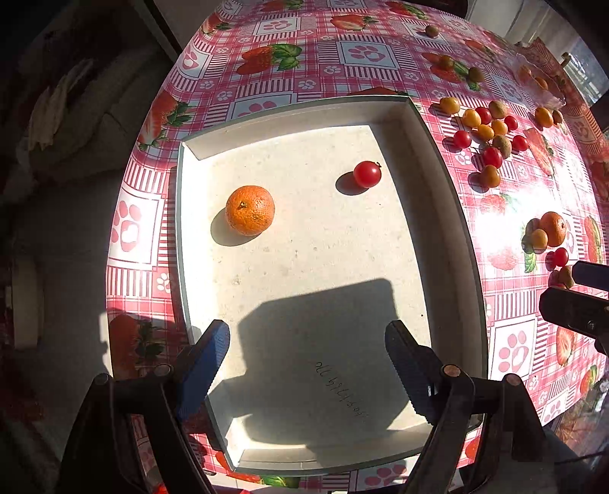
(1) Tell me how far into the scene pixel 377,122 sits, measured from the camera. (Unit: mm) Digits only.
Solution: 191
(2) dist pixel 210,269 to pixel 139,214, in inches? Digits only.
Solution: 3.7
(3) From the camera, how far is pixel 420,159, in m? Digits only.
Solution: 0.178
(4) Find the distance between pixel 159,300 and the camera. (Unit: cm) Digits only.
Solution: 18.2
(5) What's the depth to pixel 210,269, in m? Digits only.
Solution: 0.184
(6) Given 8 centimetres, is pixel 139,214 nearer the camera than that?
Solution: Nope.
